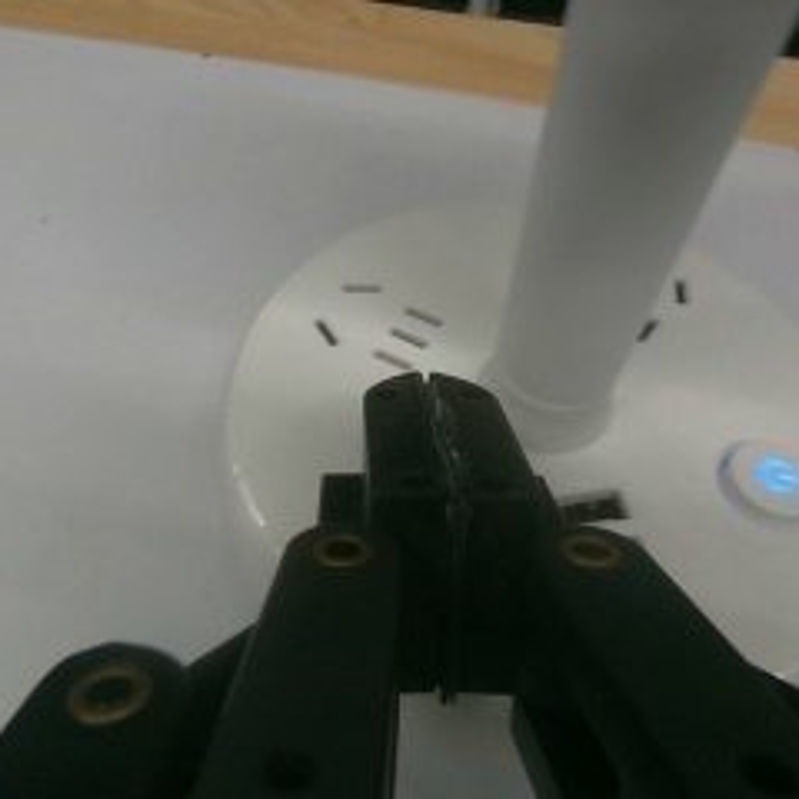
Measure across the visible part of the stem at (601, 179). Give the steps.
Real size ≈ 2.2 cm
Endpoints: (539, 149), (695, 225)
Size in pixels = sqrt((695 - 539)^2 + (225 - 149)^2) = 174 px
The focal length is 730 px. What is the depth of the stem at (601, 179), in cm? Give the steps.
Depth = focal length * real size / size in pixels = 730 * 2.2 / 174 = 9.2 cm
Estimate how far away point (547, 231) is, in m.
0.098
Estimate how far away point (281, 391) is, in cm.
13.4
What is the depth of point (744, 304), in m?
0.148
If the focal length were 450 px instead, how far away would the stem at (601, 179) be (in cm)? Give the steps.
Depth = focal length * real size / size in pixels = 450 * 2.2 / 174 = 5.7 cm
